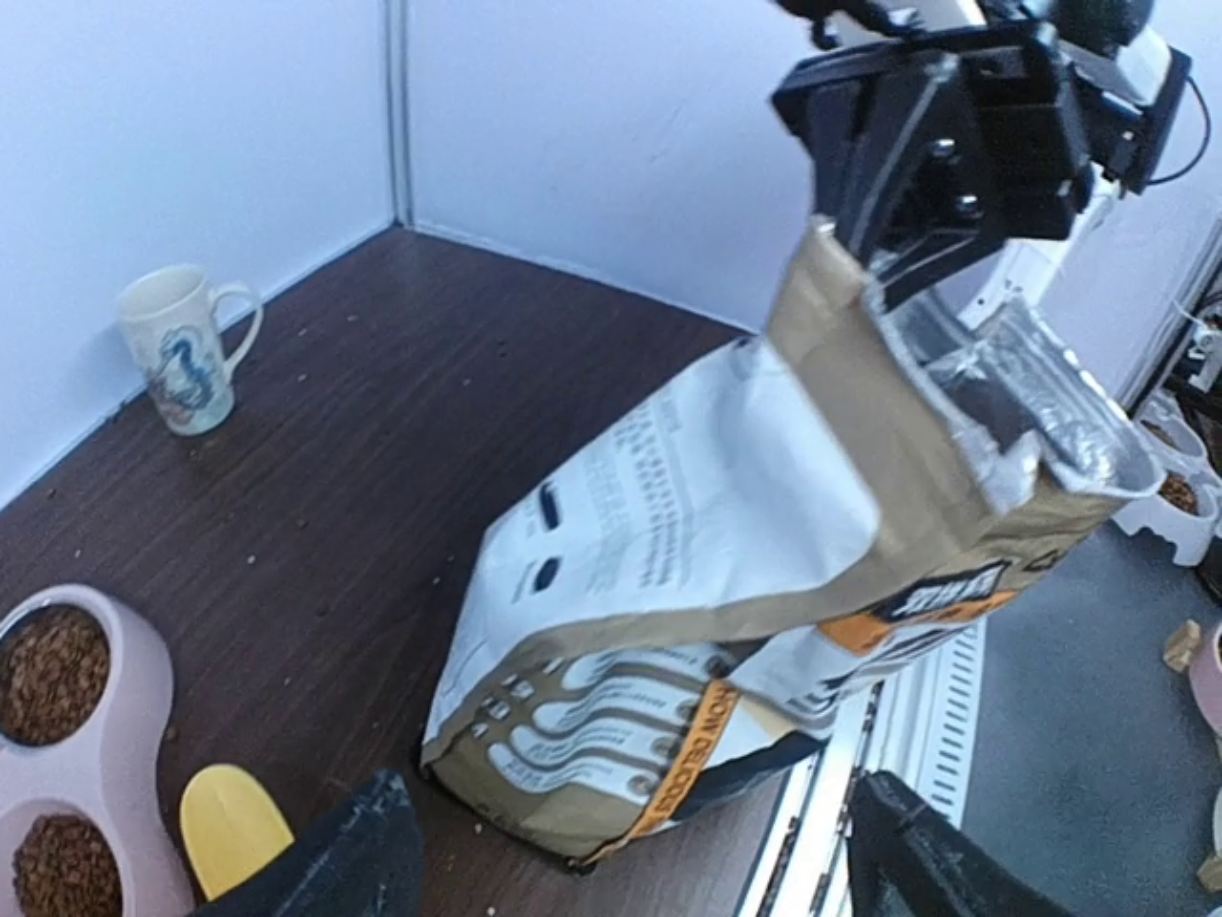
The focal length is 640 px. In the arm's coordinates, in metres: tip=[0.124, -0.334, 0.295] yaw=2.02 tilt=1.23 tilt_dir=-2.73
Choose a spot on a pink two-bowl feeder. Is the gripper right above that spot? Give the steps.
Pink two-bowl feeder: at (121, 725)
Where the gripper would land: below the image
Error right in the image ~ -0.291 m
Error up in the image ~ 0.073 m
Image right, in the arm's axes = (cos(yaw), sin(yaw)) = (cos(2.02), sin(2.02)) = (-0.434, 0.901)
Image up, in the arm's axes = (-sin(yaw), cos(yaw)) = (-0.901, -0.434)
Move = error right * image right + error up * image up = -0.291 * (-0.434, 0.901) + 0.073 * (-0.901, -0.434) = (0.061, -0.294) m
Target = tip + move = (0.124, -0.334) + (0.061, -0.294) = (0.185, -0.628) m
Length of the move = sqrt(0.061**2 + (-0.294)**2) = 0.300 m
Lined up (within 0.02 m)? 0.300 >= 0.02, so no
